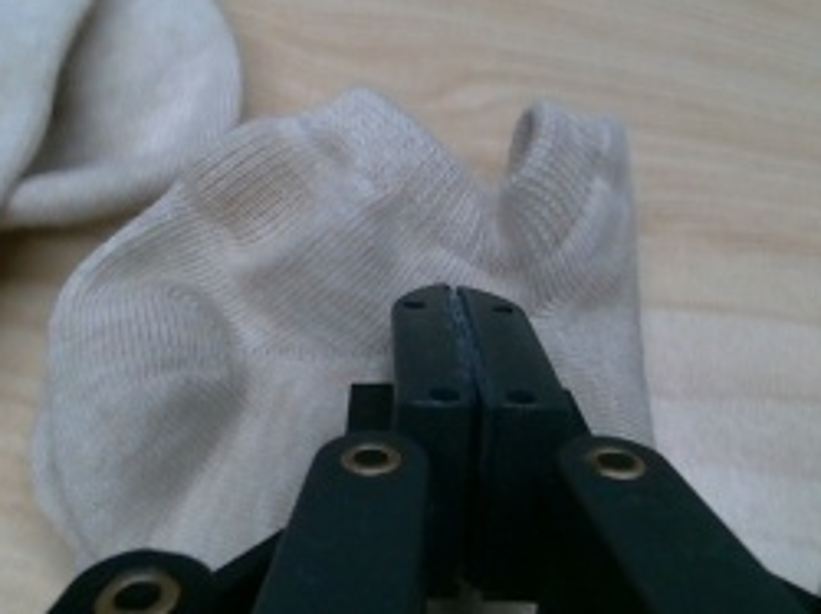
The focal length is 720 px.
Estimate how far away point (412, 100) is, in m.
0.145
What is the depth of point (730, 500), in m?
0.111
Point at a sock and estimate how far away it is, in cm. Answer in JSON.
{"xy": [221, 316], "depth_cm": 10.0}
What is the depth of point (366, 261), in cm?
10.6
